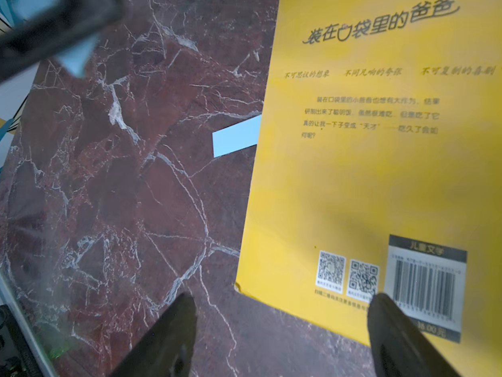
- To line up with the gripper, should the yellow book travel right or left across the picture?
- Left.
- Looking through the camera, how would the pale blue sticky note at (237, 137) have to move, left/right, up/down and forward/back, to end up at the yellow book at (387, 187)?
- Right by 9.0 centimetres, down by 2.8 centimetres, back by 6.6 centimetres.
